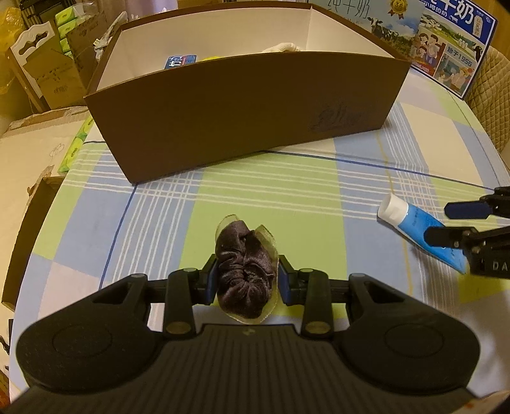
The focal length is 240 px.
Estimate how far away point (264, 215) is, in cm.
22.4
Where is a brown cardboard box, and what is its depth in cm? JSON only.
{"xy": [162, 122], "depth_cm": 18.6}
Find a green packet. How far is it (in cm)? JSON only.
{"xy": [80, 137], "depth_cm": 54.7}
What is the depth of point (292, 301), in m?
0.106
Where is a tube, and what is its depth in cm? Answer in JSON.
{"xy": [404, 216], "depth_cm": 19.6}
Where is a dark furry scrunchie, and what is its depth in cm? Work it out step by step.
Position in the image: (247, 272)
Edges: (243, 221), (248, 318)
Apparent size = sqrt((248 - 243)^2 + (318 - 221)^2) = 97 px
Physical size ≈ 5.9 cm
Distance from the camera = focal length * physical size / apparent size = 240 * 5.9 / 97 = 14.6 cm
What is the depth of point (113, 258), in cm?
19.4
